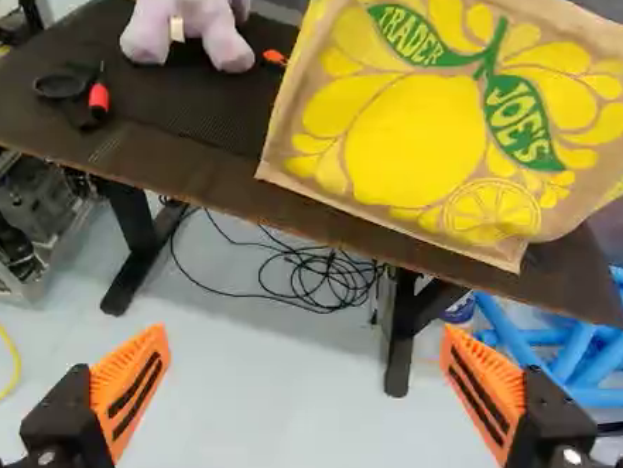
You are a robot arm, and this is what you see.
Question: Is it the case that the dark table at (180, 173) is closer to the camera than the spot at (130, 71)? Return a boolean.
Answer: true

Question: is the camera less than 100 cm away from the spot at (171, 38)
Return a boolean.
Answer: true

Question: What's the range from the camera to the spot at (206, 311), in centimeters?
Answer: 103.6 cm, roughly.

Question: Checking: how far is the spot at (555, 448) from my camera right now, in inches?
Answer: It's roughly 4.1 in from the lens.

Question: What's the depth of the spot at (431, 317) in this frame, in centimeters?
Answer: It's about 94.3 cm away.

